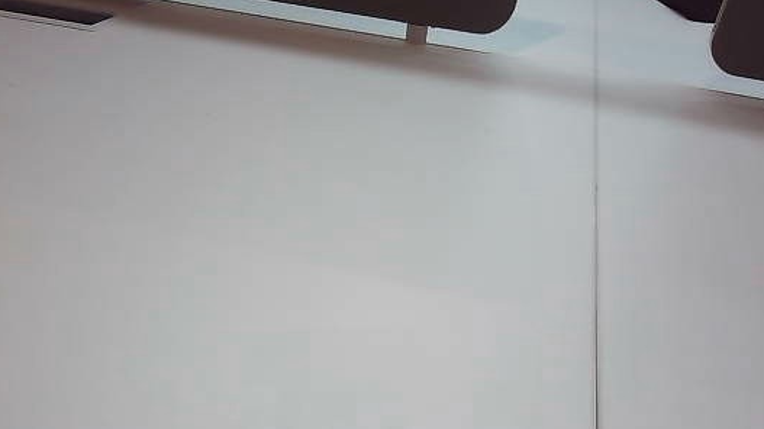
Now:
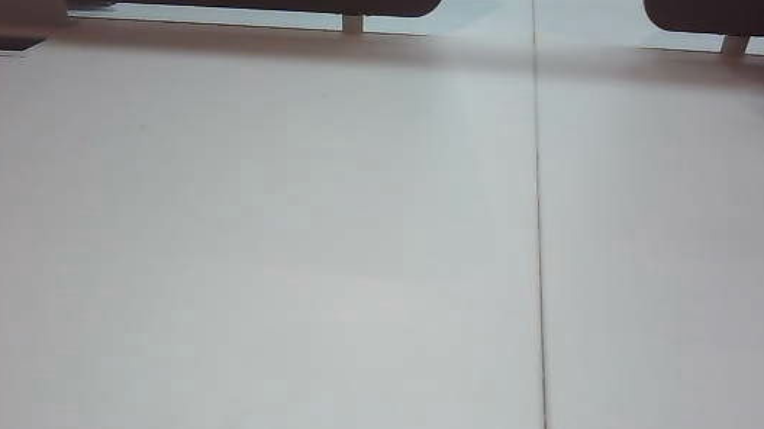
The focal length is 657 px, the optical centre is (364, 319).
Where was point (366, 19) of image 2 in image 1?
[430, 31]
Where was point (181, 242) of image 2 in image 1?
[241, 228]
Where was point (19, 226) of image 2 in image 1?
[83, 194]
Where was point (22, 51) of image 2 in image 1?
[91, 25]
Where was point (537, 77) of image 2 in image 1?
[597, 107]
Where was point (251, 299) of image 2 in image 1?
[307, 291]
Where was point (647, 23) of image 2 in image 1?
[712, 66]
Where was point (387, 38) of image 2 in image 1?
[450, 52]
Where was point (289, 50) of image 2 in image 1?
[352, 52]
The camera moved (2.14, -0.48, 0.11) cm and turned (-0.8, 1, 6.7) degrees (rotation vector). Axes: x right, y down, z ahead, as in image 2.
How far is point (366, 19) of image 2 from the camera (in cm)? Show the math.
Same point in image 1: (430, 31)
Lens distortion: small
Corrected for the turn = (430, 31) rotated by (0.8, -1, -6.7) degrees = (384, 15)
Shift in x = 384 − 366 = 18 px
Pixels from centre = 384 − 364 = 20 px
Depth = (focal length × move right − pixels from centre × move ahead) / shift = (657 × 2.14 − 20 × 0.11) / 18 = (1405.98 − 2.2) / 18 = 1403.78 / 18 = 78.0 cm
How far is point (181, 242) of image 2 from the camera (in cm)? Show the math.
Same point in image 1: (241, 228)
Lens distortion: small
Corrected for the turn = (241, 228) rotated by (0.8, -1, -6.7) degrees = (218, 234)
Shift in x = 218 − 181 = 37 px
Pixels from centre = 218 − 364 = -146 px
Depth = (focal length × move right − pixels from centre × move ahead) / shift = (657 × 2.14 − (-146) × 0.11) / 37 = (1405.98 − (-16.06)) / 37 = 1422.04 / 37 = 38.4 cm
